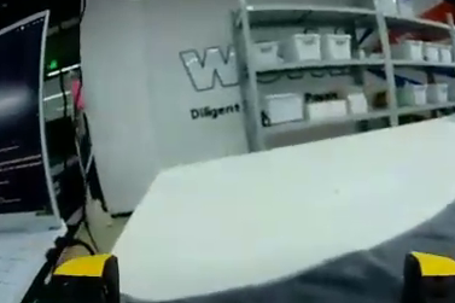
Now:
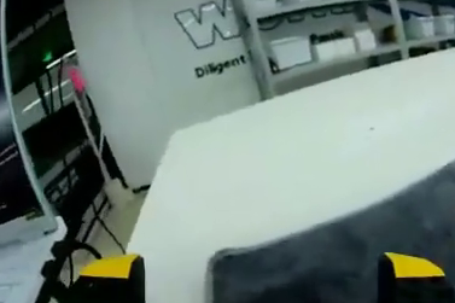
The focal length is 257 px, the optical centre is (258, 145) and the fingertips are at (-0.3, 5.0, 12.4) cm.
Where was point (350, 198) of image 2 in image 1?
[312, 250]
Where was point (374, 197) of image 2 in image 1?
[331, 250]
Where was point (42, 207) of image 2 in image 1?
[53, 209]
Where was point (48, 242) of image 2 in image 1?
[52, 235]
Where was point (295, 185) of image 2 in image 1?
[262, 232]
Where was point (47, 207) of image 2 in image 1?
[56, 209]
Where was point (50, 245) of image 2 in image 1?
[53, 238]
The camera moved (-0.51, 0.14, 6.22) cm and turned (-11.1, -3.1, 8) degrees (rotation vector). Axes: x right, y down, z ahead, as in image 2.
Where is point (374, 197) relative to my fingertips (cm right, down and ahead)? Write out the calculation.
In image 1: (331, 250)
Lens distortion: too large to triangulate
Depth by eye ~ 29.2 cm
Right of the camera ~ 14.5 cm
Down from the camera ~ 6.5 cm
Offset = (right, down, depth) - fingertips = (14.5, 6.5, 29.2) - (-0.3, 5.0, 12.4) = (14.8, 1.5, 16.8) cm
Would closing now pinch that exact spot? no
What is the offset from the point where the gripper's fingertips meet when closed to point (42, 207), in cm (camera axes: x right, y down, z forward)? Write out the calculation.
In image 1: (53, 209)
Lens distortion: too large to triangulate
Depth by eye ~ 14.7 cm
Right of the camera ~ -17.2 cm
Down from the camera ~ 5.0 cm
Offset = (right, down, depth) - fingertips = (-17.2, 5.0, 14.7) - (-0.3, 5.0, 12.4) = (-16.9, 0.0, 2.3) cm
Would closing now pinch that exact spot? no
